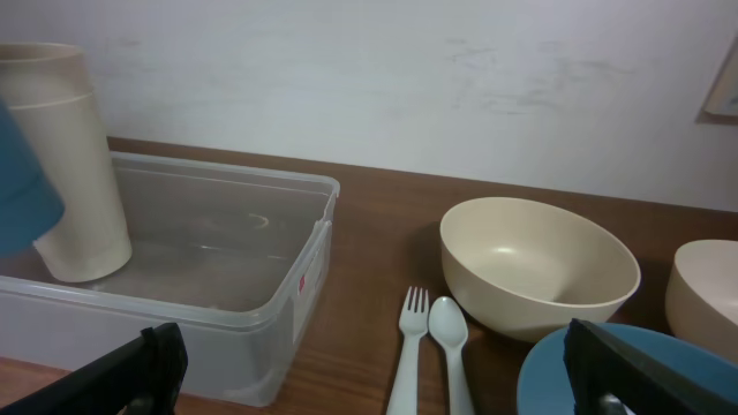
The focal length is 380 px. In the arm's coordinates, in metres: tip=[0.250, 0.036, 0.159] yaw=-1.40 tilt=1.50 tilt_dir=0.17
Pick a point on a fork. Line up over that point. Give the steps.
Fork: pixel (413, 316)
Where the gripper would land: below the picture
Offset right in the picture ~ 0.049 m
Offset up in the picture ~ 0.177 m
Picture right, in the arm's axes = (cos(yaw), sin(yaw)) = (cos(-1.40), sin(-1.40)) = (0.170, -0.985)
Picture up, in the arm's axes = (-sin(yaw), cos(yaw)) = (0.985, 0.170)
Move = offset right * picture right + offset up * picture up = 0.049 * (0.170, -0.985) + 0.177 * (0.985, 0.170) = (0.183, -0.018) m
New position = tip + move = (0.250, 0.036) + (0.183, -0.018) = (0.433, 0.018) m
Distance to move = sqrt(0.183**2 + (-0.018)**2) = 0.184 m
Lined up already (within 0.02 m)? 0.184 >= 0.02, so no
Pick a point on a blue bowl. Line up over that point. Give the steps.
Blue bowl: pixel (544, 390)
Where the gripper would land: below the picture
Offset right in the picture ~ 0.115 m
Offset up in the picture ~ 0.080 m
Picture right, in the arm's axes = (cos(yaw), sin(yaw)) = (cos(-1.40), sin(-1.40)) = (0.170, -0.985)
Picture up, in the arm's axes = (-sin(yaw), cos(yaw)) = (0.985, 0.170)
Move = offset right * picture right + offset up * picture up = 0.115 * (0.170, -0.985) + 0.080 * (0.985, 0.170) = (0.098, -0.100) m
New position = tip + move = (0.250, 0.036) + (0.098, -0.100) = (0.348, -0.064) m
Distance to move = sqrt(0.098**2 + (-0.100)**2) = 0.140 m
Lined up already (within 0.02 m)? 0.140 >= 0.02, so no
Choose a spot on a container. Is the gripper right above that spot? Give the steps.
Container: pixel (224, 271)
Where the gripper would land: below the picture
Offset right in the picture ~ -0.138 m
Offset up in the picture ~ 0.236 m
Picture right, in the arm's axes = (cos(yaw), sin(yaw)) = (cos(-1.40), sin(-1.40)) = (0.170, -0.985)
Picture up, in the arm's axes = (-sin(yaw), cos(yaw)) = (0.985, 0.170)
Move = offset right * picture right + offset up * picture up = -0.138 * (0.170, -0.985) + 0.236 * (0.985, 0.170) = (0.209, 0.176) m
New position = tip + move = (0.250, 0.036) + (0.209, 0.176) = (0.459, 0.212) m
Distance to move = sqrt(0.209**2 + 0.176**2) = 0.273 m
Lined up (within 0.02 m)? 0.273 >= 0.02, so no
